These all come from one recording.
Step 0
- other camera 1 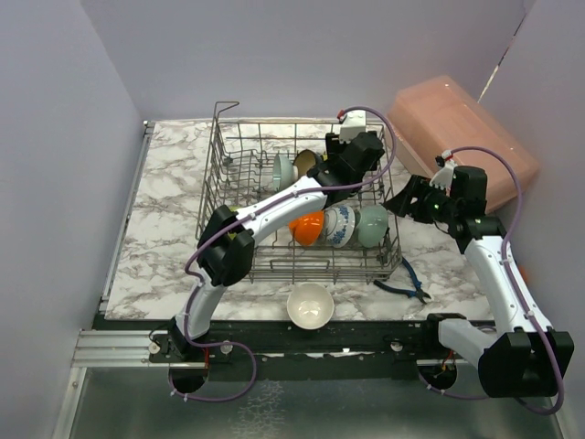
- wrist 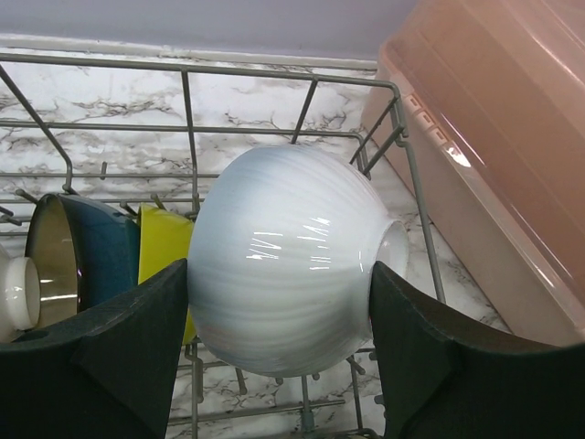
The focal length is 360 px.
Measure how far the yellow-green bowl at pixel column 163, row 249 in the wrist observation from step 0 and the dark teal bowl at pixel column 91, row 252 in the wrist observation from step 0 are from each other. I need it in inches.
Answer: I'd say 1.6 inches.
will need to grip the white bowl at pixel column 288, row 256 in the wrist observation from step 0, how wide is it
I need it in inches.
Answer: Close to 3.0 inches.
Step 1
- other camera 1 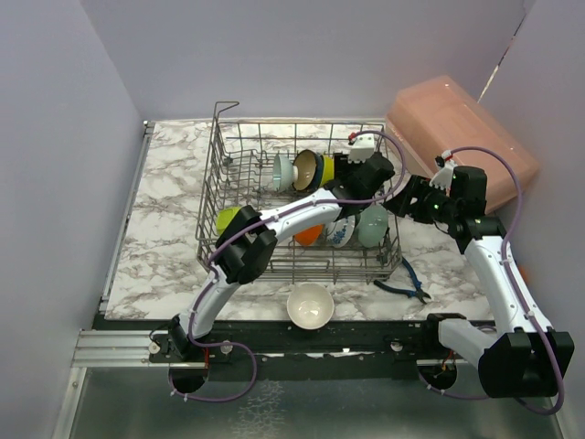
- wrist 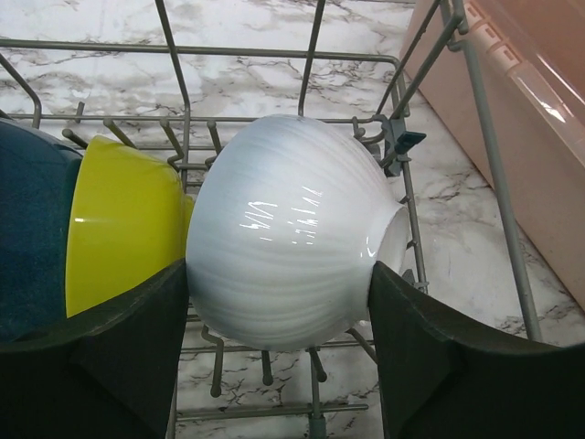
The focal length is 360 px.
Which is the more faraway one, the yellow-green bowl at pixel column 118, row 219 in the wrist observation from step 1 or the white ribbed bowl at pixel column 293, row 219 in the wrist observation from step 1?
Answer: The yellow-green bowl is deeper.
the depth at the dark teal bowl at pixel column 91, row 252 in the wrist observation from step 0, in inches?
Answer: 7.6 inches.
